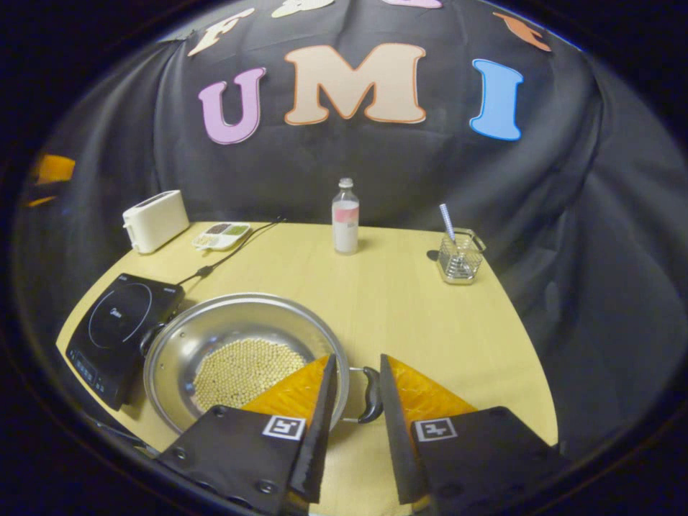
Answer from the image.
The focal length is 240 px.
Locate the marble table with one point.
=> I can't see the marble table here.
